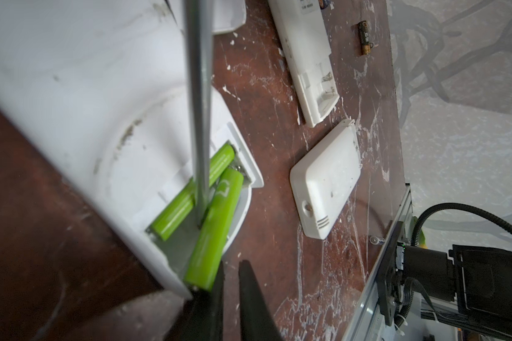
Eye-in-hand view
To bring the camera into contact with one of the dark battery at (x=365, y=38) or the remote, which needs less travel? -> the remote
If the two objects were actually the same size, which would look smaller in the image, the remote or the dark battery at (x=365, y=38)? -> the dark battery
If the dark battery at (x=365, y=38) is struck on the side facing toward the remote, which way does it get knocked from the camera's view, right or left? -> right
In image pixel coordinates, with x growing rightward, does the remote have a smaller x value than the dark battery at (x=365, y=38)? -> yes
